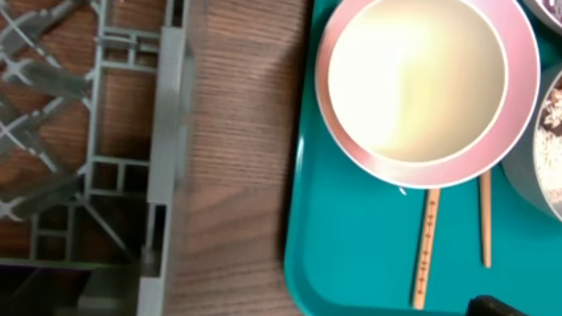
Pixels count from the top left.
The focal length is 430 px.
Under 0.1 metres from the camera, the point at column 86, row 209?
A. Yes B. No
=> B.
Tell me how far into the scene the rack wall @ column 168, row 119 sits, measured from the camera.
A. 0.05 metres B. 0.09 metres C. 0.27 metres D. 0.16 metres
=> D.
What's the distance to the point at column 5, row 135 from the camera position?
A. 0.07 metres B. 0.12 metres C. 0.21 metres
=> C.
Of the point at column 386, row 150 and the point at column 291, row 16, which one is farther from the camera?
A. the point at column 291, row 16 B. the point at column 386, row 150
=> A.
